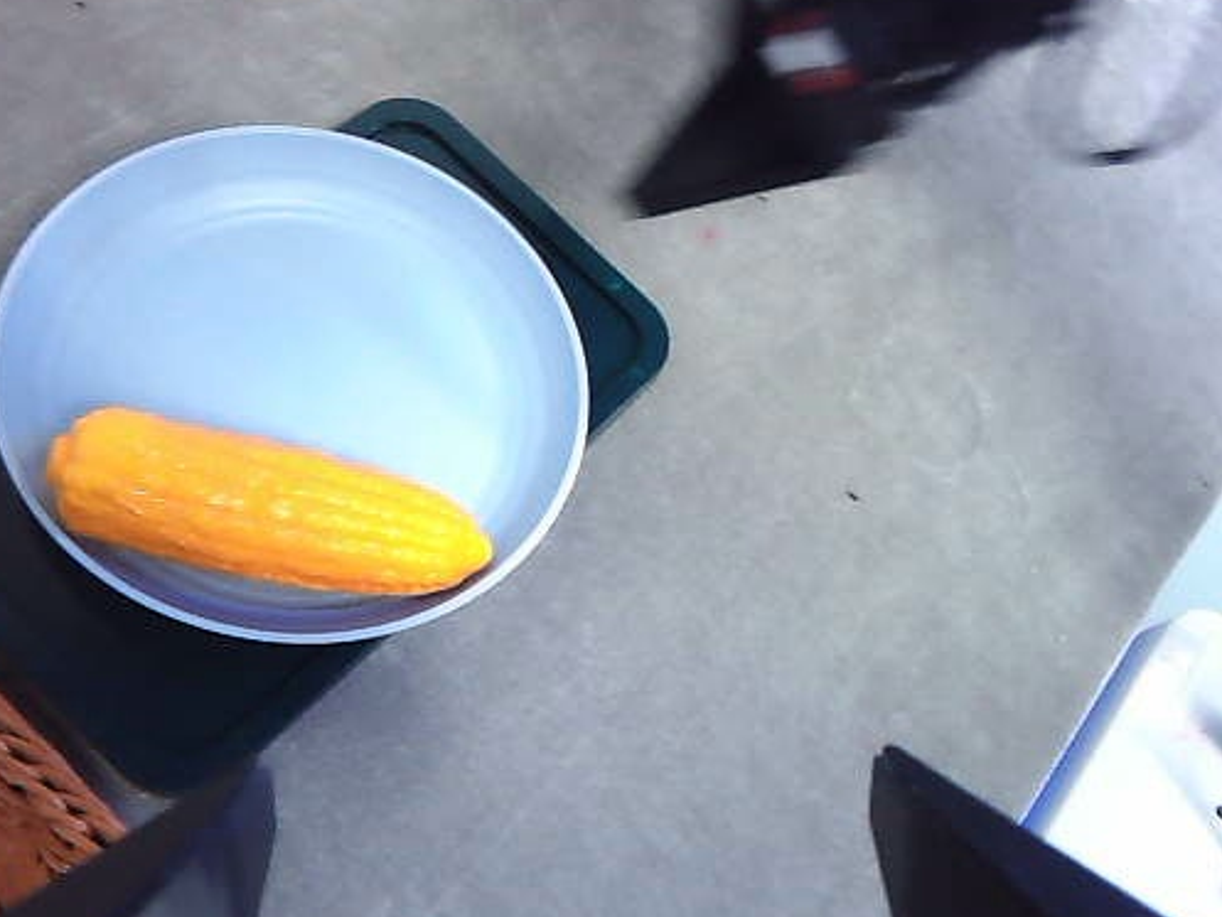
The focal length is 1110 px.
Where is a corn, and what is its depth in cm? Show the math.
Location: (195, 495)
Endpoints: (47, 462), (491, 559)
Size in pixels = √((491 − 47)² + (559 − 462)²) = 454 px
Physical size ≈ 14.2 cm
Depth = focal length × physical size ÷ size in pixels = 1110 × 14.2 ÷ 454 = 34.7 cm
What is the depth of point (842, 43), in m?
0.319
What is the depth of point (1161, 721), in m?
0.466
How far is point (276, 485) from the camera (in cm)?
35.4
